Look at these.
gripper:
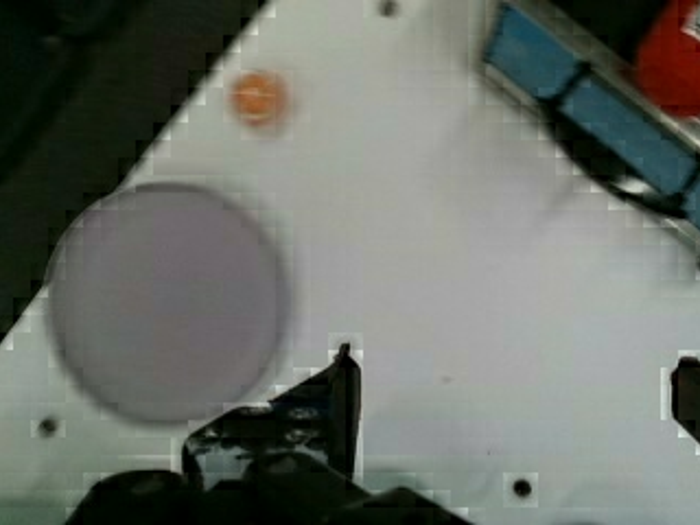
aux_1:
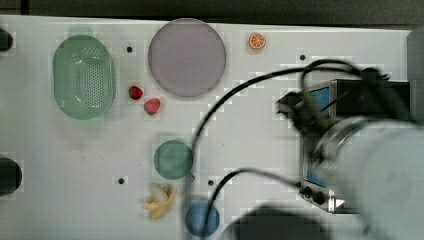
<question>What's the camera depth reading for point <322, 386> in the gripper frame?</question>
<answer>13.8 centimeters.</answer>
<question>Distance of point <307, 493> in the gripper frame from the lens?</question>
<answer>9.6 centimeters.</answer>
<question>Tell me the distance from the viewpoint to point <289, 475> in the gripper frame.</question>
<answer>10.0 centimeters.</answer>
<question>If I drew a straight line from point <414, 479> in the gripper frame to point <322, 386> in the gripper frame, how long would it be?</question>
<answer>41.7 centimeters.</answer>
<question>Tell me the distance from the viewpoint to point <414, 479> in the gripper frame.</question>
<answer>52.5 centimeters.</answer>
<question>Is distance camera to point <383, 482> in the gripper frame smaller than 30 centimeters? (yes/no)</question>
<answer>No.</answer>
